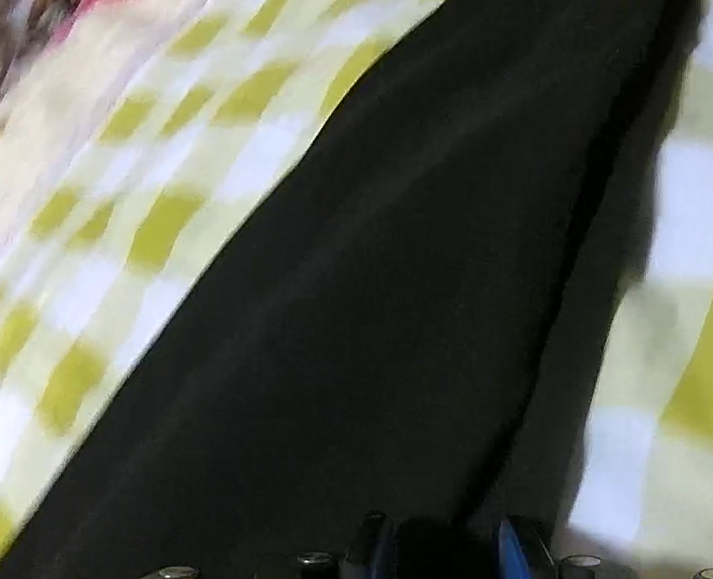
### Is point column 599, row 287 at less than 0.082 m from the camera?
no

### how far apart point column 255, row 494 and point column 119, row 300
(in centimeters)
18.4 cm

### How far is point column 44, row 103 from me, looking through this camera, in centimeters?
69.8 cm

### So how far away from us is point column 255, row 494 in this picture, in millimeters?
173 mm

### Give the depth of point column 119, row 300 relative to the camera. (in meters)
0.320 m

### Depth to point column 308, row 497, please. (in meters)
0.166 m

